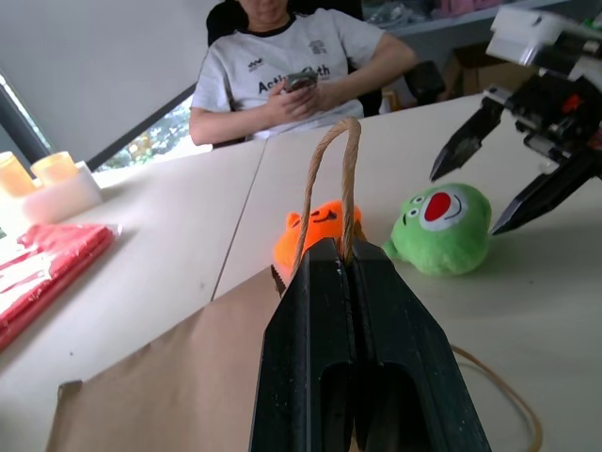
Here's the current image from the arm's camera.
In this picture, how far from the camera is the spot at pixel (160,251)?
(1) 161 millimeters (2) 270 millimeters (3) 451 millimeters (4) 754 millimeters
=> (3) 451 millimeters
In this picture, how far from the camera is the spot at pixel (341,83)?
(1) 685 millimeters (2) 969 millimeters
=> (2) 969 millimeters
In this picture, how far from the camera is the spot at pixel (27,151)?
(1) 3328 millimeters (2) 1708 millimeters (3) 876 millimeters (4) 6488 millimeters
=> (3) 876 millimeters
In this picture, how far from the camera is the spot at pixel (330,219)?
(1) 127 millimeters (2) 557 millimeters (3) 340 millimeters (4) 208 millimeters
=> (3) 340 millimeters
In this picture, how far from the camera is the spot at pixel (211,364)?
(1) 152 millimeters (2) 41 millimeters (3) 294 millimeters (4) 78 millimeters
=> (3) 294 millimeters
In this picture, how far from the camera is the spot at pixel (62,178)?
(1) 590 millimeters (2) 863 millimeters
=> (1) 590 millimeters
